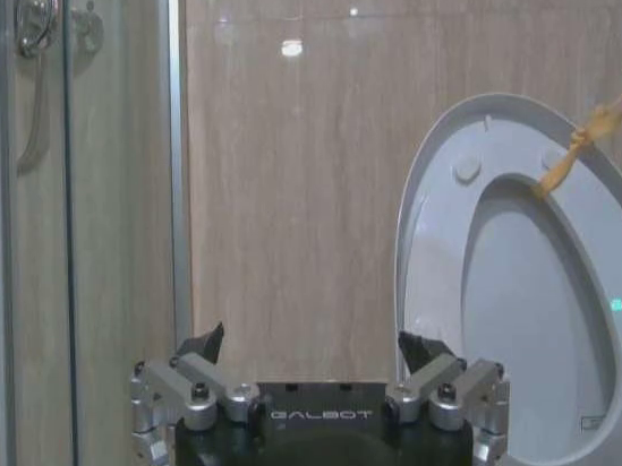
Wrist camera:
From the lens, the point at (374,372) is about 85.7 cm away.
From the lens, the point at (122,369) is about 62.5 cm away.
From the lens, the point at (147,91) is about 73.8 cm away.
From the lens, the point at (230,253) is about 85.8 cm away.
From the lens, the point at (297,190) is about 85.4 cm away.
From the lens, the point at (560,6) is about 84.5 cm away.
